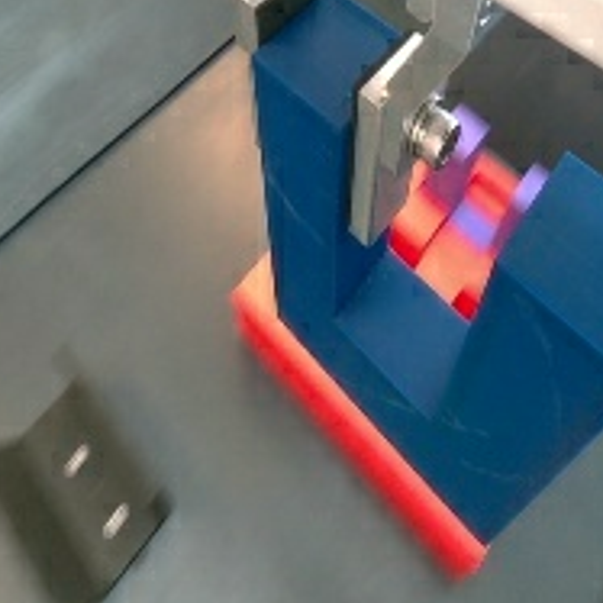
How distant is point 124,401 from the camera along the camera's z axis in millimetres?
423

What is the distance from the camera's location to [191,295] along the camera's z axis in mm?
463

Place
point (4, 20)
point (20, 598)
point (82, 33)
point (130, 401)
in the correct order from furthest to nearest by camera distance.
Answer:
1. point (82, 33)
2. point (4, 20)
3. point (130, 401)
4. point (20, 598)

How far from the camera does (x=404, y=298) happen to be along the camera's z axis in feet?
0.560

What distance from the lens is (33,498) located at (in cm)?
37.7

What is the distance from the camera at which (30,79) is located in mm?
481

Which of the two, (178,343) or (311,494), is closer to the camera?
(311,494)

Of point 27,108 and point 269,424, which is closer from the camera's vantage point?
point 269,424

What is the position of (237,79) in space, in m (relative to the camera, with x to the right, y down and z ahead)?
(-0.074, -0.191, 0.567)

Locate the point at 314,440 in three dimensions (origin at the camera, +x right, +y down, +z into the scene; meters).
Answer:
(0.010, 0.085, 0.415)

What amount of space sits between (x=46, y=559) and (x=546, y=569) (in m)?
0.361

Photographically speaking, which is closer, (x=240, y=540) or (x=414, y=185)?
(x=240, y=540)

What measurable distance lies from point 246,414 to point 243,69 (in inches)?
12.30

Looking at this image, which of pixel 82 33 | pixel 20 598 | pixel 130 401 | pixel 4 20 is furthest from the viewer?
pixel 82 33

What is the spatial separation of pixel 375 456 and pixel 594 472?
188 millimetres

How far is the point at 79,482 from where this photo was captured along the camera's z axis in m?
0.391

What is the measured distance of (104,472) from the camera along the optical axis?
1.293 ft

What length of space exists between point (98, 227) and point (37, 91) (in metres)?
0.118

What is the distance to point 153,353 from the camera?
0.441 meters

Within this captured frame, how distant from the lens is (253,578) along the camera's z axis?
37.6 cm

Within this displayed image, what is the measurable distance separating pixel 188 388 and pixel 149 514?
8.2 cm

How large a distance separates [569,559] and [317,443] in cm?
20.0

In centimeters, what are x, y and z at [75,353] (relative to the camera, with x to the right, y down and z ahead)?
(-19.7, 3.4, 43.9)
